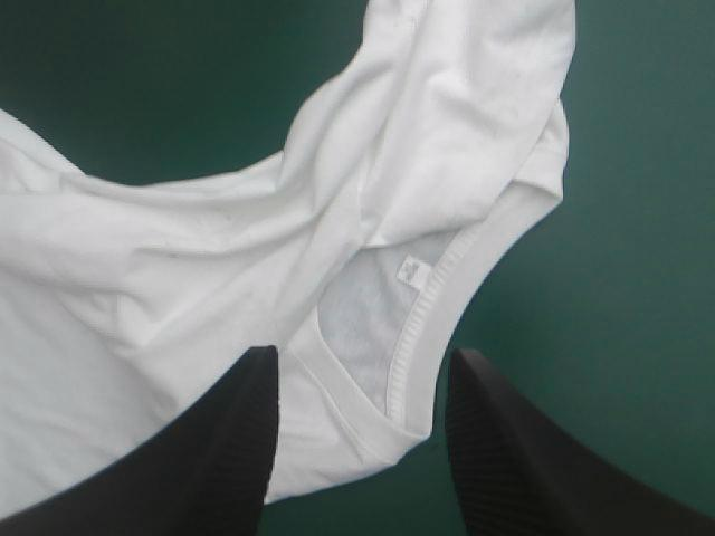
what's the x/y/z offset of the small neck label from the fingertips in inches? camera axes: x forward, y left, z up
(7.3, -1.2, 0.7)
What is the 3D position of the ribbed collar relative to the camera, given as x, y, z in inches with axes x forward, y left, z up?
(11.9, -1.6, -1.9)
